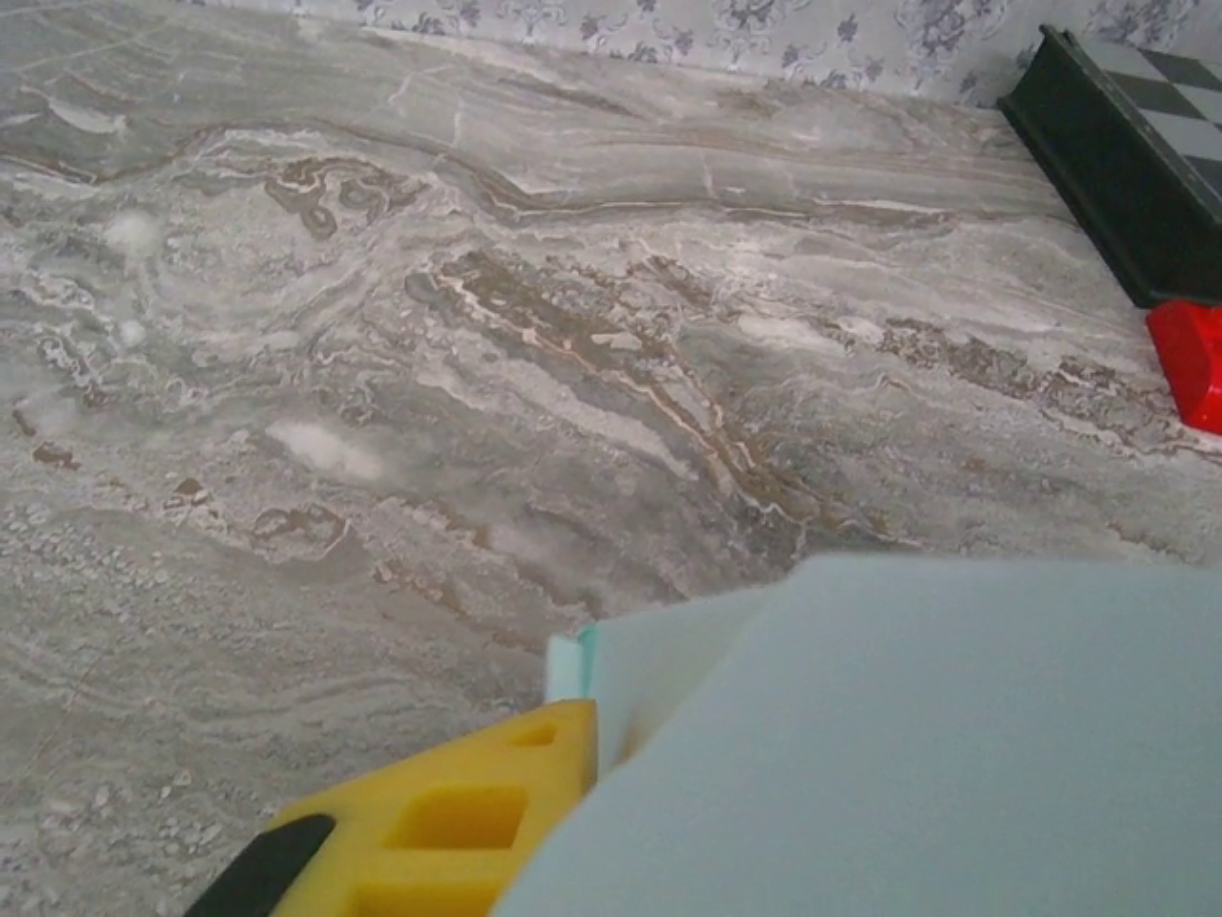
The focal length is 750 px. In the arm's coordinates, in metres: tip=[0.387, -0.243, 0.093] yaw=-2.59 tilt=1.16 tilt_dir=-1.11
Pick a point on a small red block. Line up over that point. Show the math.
Small red block: pixel (1186, 329)
Where the gripper would land: (551, 873)
Error right in the image ≈ 0.231 m
Error up in the image ≈ 0.194 m
Image right, in the arm's axes = (cos(yaw), sin(yaw)) = (cos(-2.59), sin(-2.59)) = (-0.852, -0.524)
Image up, in the arm's axes = (-sin(yaw), cos(yaw)) = (0.524, -0.852)
Move = error right · image right + error up · image up = 0.231 · (-0.852, -0.524) + 0.194 · (0.524, -0.852) = (-0.095, -0.286) m
Target = tip + move = (0.387, -0.243) + (-0.095, -0.286) = (0.292, -0.529) m
Distance to move = √((-0.095)² + (-0.286)²) = 0.301 m
Lined up already (within 0.02 m)? 0.301 ≥ 0.02, so no
